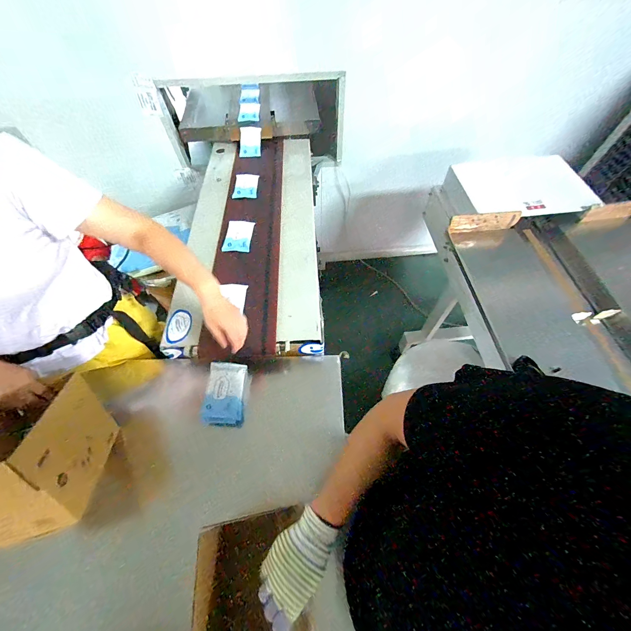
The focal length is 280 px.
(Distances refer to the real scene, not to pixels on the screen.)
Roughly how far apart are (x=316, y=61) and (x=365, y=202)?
689mm

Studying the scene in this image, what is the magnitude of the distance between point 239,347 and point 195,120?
139.3 centimetres

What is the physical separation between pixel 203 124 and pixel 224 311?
124.3 centimetres

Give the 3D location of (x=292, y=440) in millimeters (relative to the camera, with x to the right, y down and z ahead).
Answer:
(-67, 367, 826)

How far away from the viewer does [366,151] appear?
1.445 metres

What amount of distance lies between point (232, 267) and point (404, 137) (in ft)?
3.225

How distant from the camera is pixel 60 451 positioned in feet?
1.712

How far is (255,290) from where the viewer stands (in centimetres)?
85.9

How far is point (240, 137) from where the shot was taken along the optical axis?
4.283 ft

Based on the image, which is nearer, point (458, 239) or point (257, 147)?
point (458, 239)

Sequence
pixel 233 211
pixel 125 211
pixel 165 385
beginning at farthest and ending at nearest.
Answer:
1. pixel 233 211
2. pixel 165 385
3. pixel 125 211

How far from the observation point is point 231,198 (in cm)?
108.2

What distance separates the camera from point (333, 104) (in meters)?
1.392

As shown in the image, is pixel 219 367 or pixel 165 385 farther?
pixel 165 385

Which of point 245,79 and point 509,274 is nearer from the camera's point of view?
point 509,274

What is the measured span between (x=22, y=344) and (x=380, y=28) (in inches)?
58.55

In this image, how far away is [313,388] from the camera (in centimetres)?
82.2

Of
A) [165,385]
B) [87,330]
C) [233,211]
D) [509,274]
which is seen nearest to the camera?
[87,330]

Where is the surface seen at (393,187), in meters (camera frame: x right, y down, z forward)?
(0.404, -0.664, 1.458)

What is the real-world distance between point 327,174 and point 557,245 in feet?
3.990

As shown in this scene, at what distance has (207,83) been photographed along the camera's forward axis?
5.411ft

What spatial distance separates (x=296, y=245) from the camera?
0.902 metres

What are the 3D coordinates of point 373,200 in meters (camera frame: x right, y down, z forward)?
(0.329, -0.657, 1.609)
